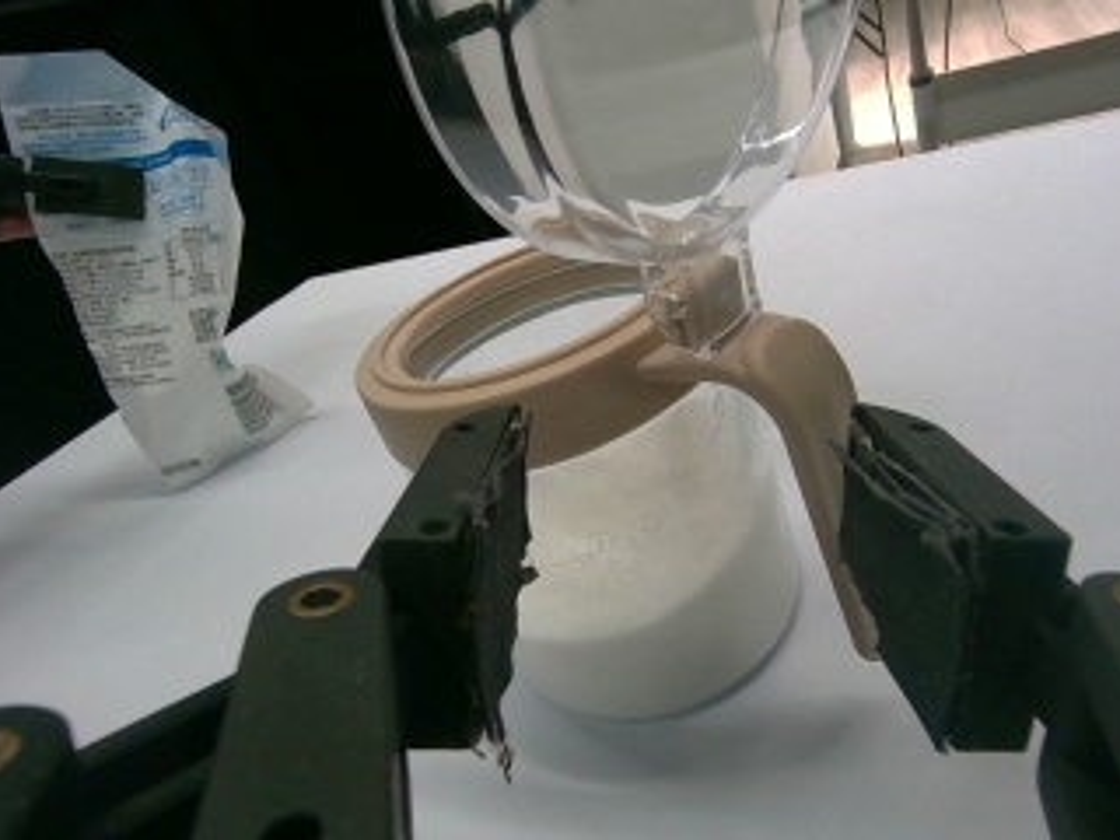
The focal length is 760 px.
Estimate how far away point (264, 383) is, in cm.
38.0
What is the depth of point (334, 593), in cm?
7.0
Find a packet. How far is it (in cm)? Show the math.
Location: (145, 271)
Opposite edges: (89, 54), (220, 464)
Span in the image = √((220 − 89)² + (464 − 54)²) = 430 px
Real span ≈ 18.4 cm
Depth = focal length × real span / span in the image = 760 × 18.4 / 430 = 32.5 cm
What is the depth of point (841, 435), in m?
0.124
